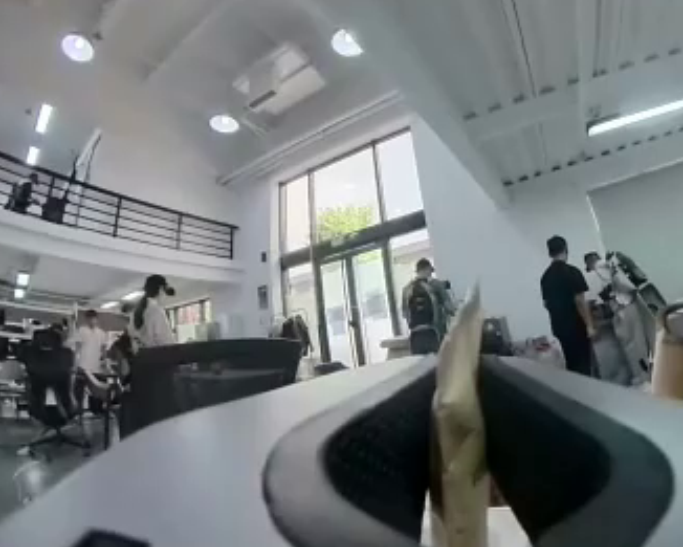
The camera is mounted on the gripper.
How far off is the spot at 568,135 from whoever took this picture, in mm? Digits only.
2590
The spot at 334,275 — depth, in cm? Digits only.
608.4
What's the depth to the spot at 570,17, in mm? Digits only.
1210
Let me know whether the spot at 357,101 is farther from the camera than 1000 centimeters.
no
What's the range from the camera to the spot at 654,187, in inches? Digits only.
108.2
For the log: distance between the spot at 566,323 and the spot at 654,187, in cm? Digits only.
254.5
